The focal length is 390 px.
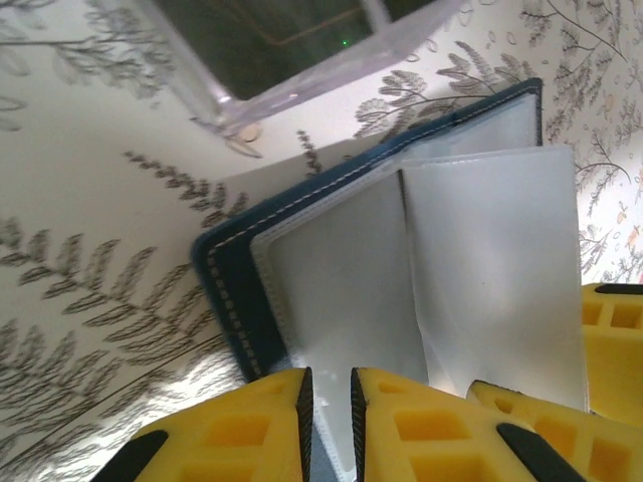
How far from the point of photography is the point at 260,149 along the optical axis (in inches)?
3.94

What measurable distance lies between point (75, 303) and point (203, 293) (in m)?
0.03

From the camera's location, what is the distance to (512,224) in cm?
11.1

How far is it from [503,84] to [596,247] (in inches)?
6.15

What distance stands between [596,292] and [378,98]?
0.329 ft

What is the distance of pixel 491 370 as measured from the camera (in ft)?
0.42

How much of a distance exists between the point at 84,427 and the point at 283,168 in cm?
7.8

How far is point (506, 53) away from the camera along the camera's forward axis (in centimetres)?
15.2

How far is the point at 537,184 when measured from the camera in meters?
0.11

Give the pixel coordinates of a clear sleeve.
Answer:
(341, 301)

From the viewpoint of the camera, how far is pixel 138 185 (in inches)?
3.34

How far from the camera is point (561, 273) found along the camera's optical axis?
0.11m

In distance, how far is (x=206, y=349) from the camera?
103mm

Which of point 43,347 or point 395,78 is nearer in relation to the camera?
point 43,347

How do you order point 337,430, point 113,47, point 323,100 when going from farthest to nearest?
point 337,430 > point 323,100 > point 113,47

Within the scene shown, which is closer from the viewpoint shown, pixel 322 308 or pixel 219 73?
pixel 219 73

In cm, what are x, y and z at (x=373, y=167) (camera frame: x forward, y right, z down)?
(11.9, 1.5, -2.3)

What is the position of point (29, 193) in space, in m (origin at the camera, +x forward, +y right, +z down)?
(0.074, -0.056, -0.009)
